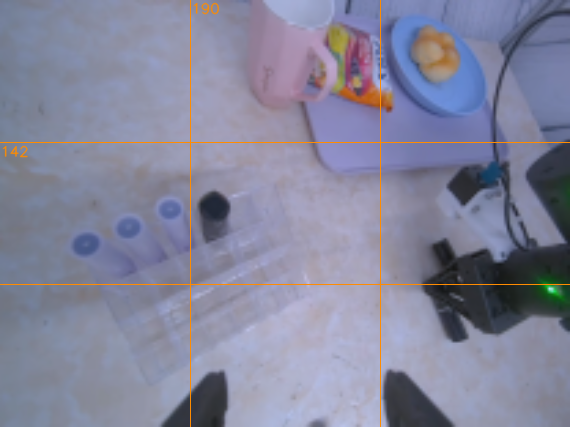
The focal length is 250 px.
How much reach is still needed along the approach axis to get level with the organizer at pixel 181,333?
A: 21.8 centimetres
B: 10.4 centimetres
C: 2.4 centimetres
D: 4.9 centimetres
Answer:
B
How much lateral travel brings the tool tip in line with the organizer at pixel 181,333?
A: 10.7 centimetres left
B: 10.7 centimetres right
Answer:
A
